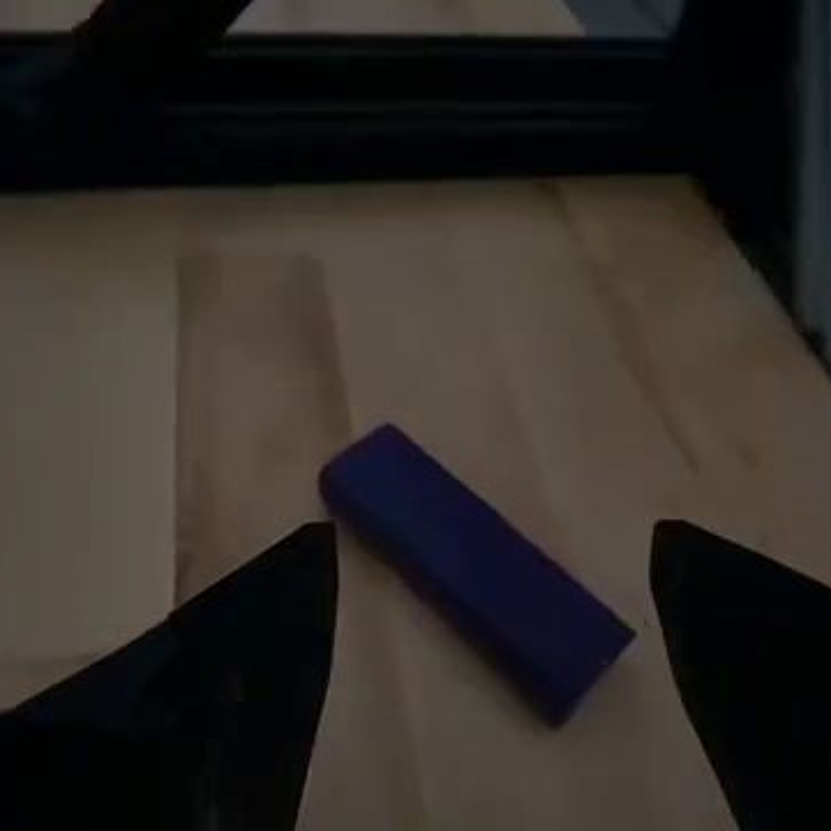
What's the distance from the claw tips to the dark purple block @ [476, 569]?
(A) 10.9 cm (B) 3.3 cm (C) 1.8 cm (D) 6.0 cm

D

